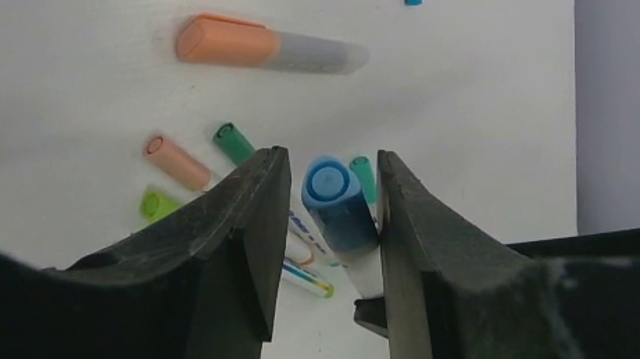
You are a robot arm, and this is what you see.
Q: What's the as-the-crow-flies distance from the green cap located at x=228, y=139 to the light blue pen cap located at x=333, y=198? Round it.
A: About 0.15 meters.
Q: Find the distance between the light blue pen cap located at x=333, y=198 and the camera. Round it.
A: About 0.12 meters.
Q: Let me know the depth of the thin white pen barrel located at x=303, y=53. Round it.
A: Around 0.28 meters.
